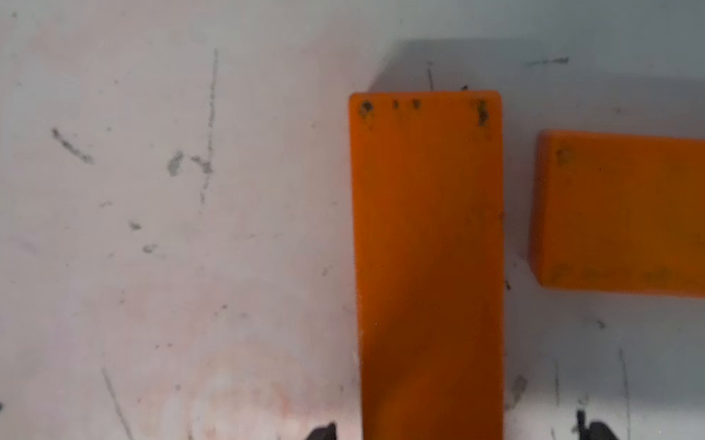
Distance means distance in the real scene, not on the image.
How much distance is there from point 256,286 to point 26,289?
5.1 cm

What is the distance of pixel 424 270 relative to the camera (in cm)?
8.8

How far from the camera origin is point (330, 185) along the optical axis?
107 millimetres

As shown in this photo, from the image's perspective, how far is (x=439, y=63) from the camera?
9.7cm

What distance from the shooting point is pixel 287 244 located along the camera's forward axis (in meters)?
0.111

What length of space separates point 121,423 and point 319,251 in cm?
6.0

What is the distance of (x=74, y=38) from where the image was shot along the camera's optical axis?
11.2 cm

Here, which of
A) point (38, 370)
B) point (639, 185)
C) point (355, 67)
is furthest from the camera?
point (38, 370)

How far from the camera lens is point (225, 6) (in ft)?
0.341

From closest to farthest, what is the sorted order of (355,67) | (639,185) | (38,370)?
(639,185) → (355,67) → (38,370)

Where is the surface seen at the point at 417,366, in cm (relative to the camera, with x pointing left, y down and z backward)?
(-1.3, 2.6, -9.2)

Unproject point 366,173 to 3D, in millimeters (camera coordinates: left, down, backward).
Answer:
(-3, -8, -86)

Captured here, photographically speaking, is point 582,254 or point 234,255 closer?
point 582,254

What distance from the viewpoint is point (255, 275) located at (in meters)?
0.114

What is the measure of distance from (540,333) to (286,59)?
7.9 centimetres

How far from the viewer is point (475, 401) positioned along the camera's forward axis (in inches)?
3.56

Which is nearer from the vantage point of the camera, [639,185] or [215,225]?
[639,185]

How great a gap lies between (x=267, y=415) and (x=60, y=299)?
0.052m

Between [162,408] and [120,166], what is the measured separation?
52 millimetres

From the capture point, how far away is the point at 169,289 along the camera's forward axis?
0.388ft

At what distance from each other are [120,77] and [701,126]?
12.5 centimetres

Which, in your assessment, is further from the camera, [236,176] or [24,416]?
[24,416]

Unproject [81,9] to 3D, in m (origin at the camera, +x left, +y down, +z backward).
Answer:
(0.055, -0.042, -0.110)
